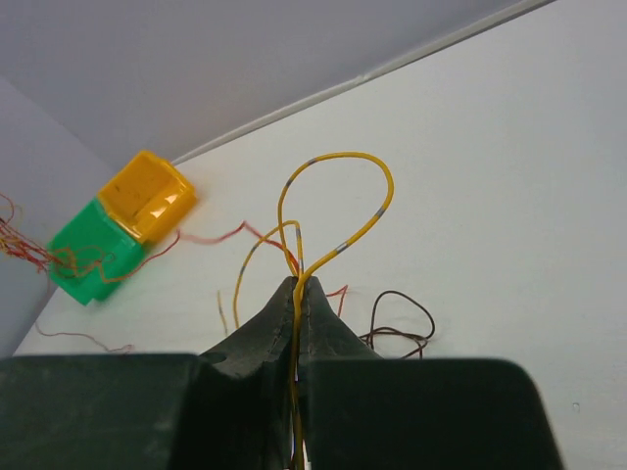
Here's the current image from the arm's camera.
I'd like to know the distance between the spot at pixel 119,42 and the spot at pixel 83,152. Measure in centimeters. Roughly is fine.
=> 31
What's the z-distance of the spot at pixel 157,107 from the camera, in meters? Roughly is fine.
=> 0.75
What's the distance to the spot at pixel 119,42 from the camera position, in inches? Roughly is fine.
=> 26
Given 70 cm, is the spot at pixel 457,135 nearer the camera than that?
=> yep
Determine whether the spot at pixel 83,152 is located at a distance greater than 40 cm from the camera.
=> yep
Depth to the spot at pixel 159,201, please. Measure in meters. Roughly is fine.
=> 0.72
